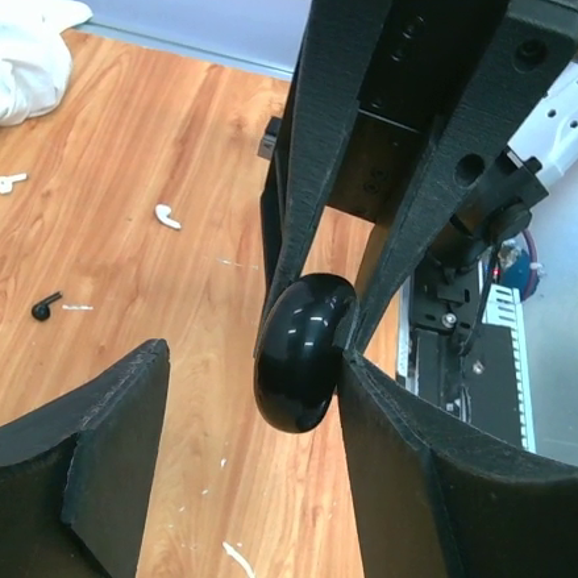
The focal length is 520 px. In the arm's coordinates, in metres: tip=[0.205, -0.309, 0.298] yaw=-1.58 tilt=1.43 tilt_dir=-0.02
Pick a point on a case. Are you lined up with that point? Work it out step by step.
Case: at (303, 352)
Going straight down, the gripper lands at: (213, 509)
Gap right in the picture ~ 0.014 m
Gap up in the picture ~ -0.004 m
Picture right, in the arm's axes = (cos(yaw), sin(yaw)) = (cos(-1.58), sin(-1.58)) = (-0.009, -1.000)
Picture up, in the arm's axes = (-sin(yaw), cos(yaw)) = (1.000, -0.009)
Move = gap right * picture right + gap up * picture up = 0.014 * (-0.009, -1.000) + (-0.004) * (1.000, -0.009) = (-0.004, -0.014) m
New position = tip + move = (0.205, -0.309) + (-0.004, -0.014) = (0.201, -0.323) m
Distance to move = sqrt((-0.004)**2 + (-0.014)**2) = 0.015 m
Lined up (within 0.02 m)? 0.015 < 0.02, so yes
